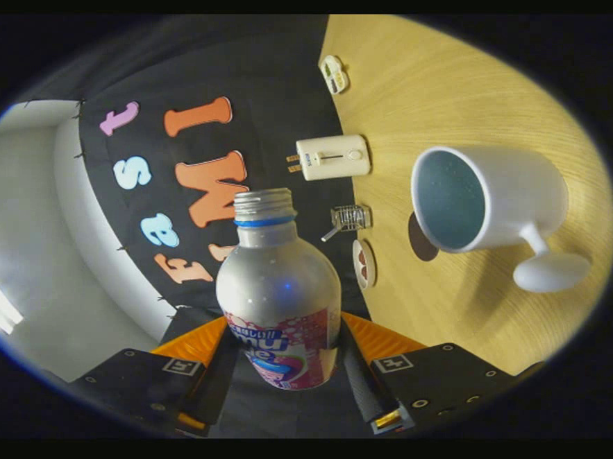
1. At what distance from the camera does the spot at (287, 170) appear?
85.5 cm
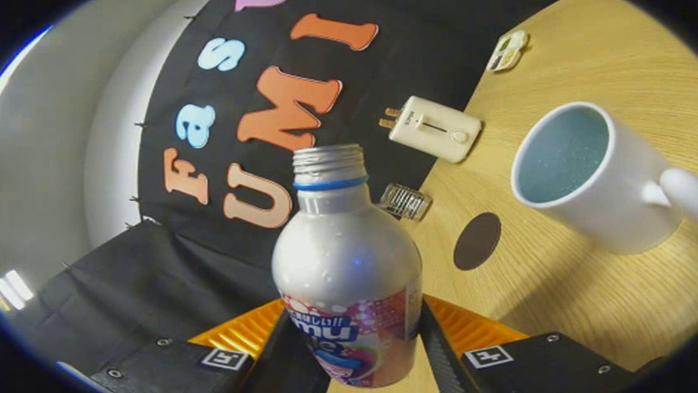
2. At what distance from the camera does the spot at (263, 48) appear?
79.9 cm
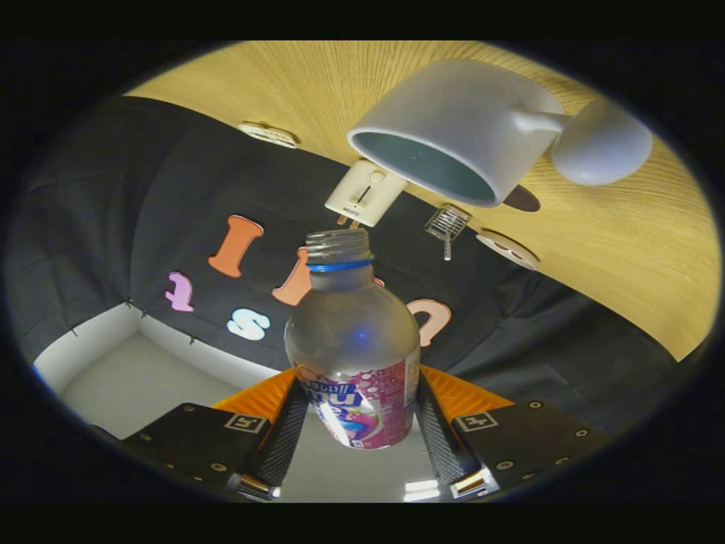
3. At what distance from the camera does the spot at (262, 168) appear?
71.2 cm
